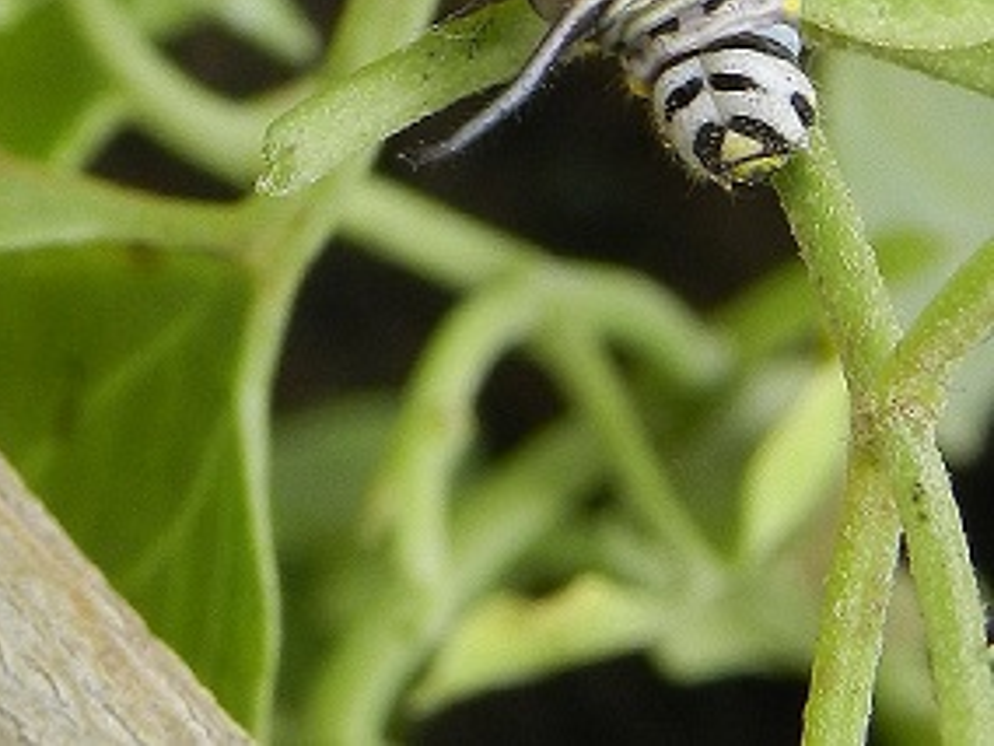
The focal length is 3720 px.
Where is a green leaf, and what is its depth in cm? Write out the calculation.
Location: (120, 425)
Endpoints: (1, 257), (267, 705)
Size in the image = √((267 - 1)² + (705 - 257)²) = 521 px
True size ≈ 1.3 cm
Distance from the camera = focal length × true size / size in the image = 3720 × 1.3 / 521 = 9.3 cm
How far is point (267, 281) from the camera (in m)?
0.086
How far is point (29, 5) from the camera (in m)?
0.112
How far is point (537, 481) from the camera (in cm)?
11.4
